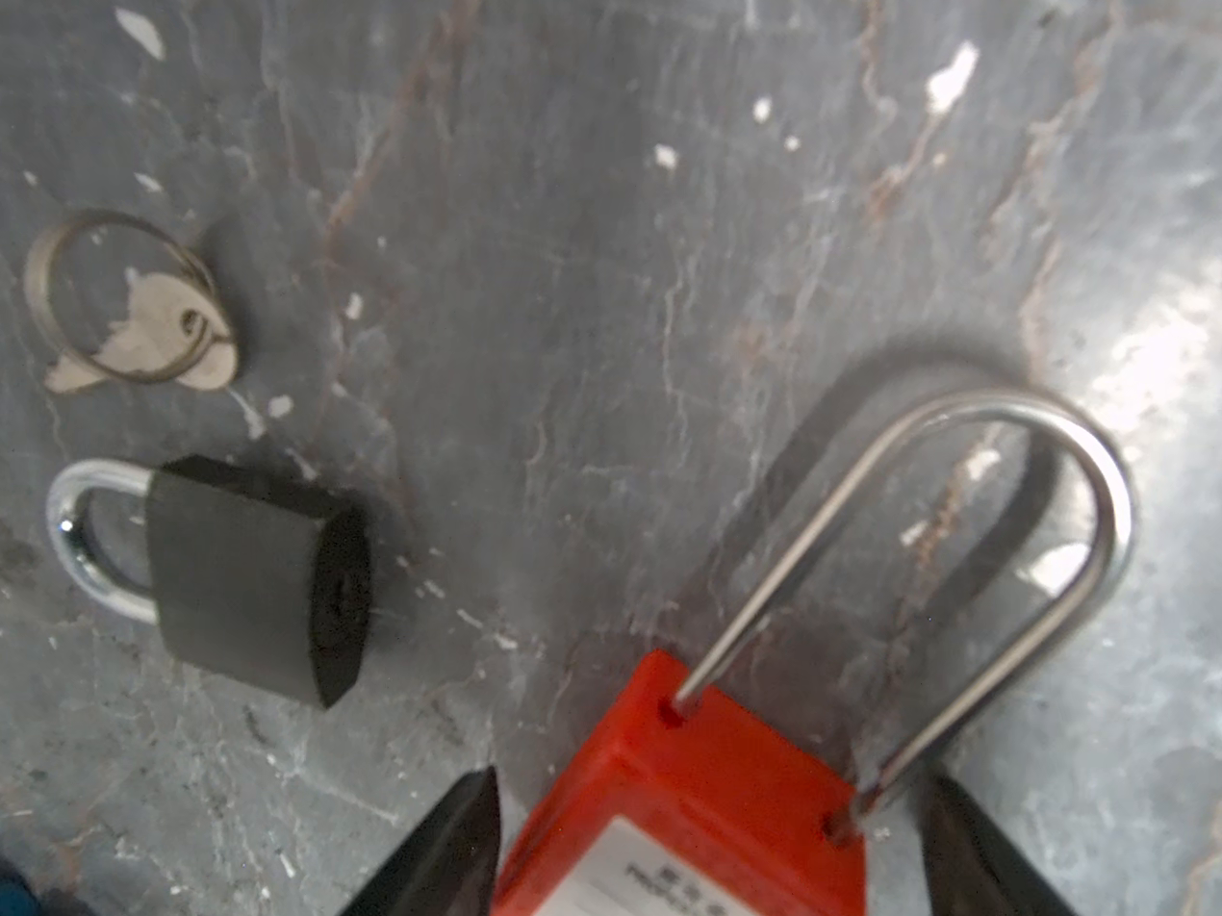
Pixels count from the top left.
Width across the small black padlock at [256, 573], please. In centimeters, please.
Close to 3.2 centimeters.

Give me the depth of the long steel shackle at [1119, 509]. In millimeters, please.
Around 75 millimeters.

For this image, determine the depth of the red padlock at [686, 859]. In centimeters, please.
8.1 centimeters or so.

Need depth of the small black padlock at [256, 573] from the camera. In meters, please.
Its depth is about 0.093 meters.

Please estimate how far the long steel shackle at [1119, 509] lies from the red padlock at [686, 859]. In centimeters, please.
6.5 centimeters or so.

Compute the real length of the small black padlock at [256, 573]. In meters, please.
I make the small black padlock at [256, 573] about 0.053 meters.

